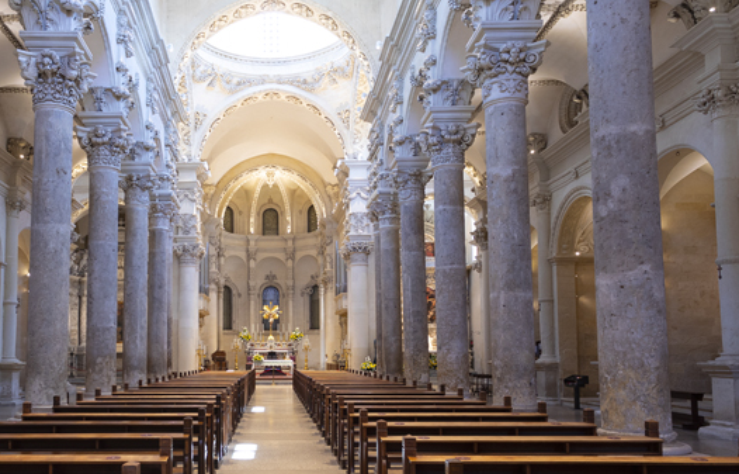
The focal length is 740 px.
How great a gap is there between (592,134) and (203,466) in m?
4.61

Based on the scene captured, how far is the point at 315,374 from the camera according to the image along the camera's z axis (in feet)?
66.9

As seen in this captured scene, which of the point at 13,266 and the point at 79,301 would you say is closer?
the point at 13,266

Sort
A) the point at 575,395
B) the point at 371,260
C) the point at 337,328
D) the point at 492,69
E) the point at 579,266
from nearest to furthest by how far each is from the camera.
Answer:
the point at 492,69
the point at 575,395
the point at 579,266
the point at 371,260
the point at 337,328

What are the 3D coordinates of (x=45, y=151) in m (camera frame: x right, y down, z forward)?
(-4.63, -1.25, 10.18)

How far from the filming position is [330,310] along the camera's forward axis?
38.8 m

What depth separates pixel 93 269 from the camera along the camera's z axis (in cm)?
1353

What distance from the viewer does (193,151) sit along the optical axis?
89.1 ft

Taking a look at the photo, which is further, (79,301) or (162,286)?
(79,301)

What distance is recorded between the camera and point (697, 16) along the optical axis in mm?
13653

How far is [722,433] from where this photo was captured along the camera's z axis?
11.4 metres

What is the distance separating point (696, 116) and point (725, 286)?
3102 millimetres

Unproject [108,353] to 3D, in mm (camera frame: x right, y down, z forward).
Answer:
(-4942, 2197, 13371)

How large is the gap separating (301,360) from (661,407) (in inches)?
1413

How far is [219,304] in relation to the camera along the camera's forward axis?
4315 cm

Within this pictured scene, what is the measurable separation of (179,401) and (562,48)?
12142 millimetres

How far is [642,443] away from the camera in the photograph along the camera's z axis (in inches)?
199

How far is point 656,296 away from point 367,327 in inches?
862

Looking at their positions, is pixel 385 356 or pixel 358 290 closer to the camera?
pixel 385 356

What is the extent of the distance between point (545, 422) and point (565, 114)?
14523 millimetres

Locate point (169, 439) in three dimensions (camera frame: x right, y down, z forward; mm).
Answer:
(-1192, 1208, 4218)

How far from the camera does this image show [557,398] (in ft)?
62.4

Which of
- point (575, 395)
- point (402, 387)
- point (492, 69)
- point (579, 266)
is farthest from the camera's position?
point (579, 266)
